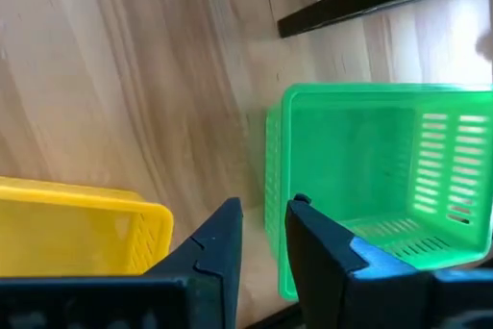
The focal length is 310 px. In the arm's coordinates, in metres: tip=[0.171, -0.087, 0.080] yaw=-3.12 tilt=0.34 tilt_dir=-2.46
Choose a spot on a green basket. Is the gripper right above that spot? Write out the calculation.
Green basket: pixel (385, 165)
Spot straight below the gripper: (212, 163)
Error right in the picture ≈ 0.137 m
Error up in the picture ≈ -0.008 m
Picture right, in the arm's axes = (cos(yaw), sin(yaw)) = (cos(-3.12), sin(-3.12)) = (-1.000, -0.022)
Picture up, in the arm's axes = (-sin(yaw), cos(yaw)) = (0.022, -1.000)
Move = error right × picture right + error up × picture up = 0.137 × (-1.000, -0.022) + (-0.008) × (0.022, -1.000) = (-0.137, 0.005) m
Goal = tip + move = (0.171, -0.087) + (-0.137, 0.005) = (0.034, -0.082) m
Distance to move = √((-0.137)² + 0.005²) = 0.137 m
Lined up (within 0.02 m)? 0.137 ≥ 0.02, so no
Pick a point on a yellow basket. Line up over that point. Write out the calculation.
Yellow basket: pixel (38, 228)
Spot straight below the gripper: (212, 163)
Error right in the picture ≈ -0.102 m
Error up in the picture ≈ -0.033 m
Picture right, in the arm's axes = (cos(yaw), sin(yaw)) = (cos(-3.12), sin(-3.12)) = (-1.000, -0.022)
Picture up, in the arm's axes = (-sin(yaw), cos(yaw)) = (0.022, -1.000)
Move = error right × picture right + error up × picture up = -0.102 × (-1.000, -0.022) + (-0.033) × (0.022, -1.000) = (0.101, 0.035) m
Goal = tip + move = (0.171, -0.087) + (0.101, 0.035) = (0.272, -0.052) m
Distance to move = √(0.101² + 0.035²) = 0.107 m
Already lined up (within 0.02 m)? 0.107 ≥ 0.02, so no
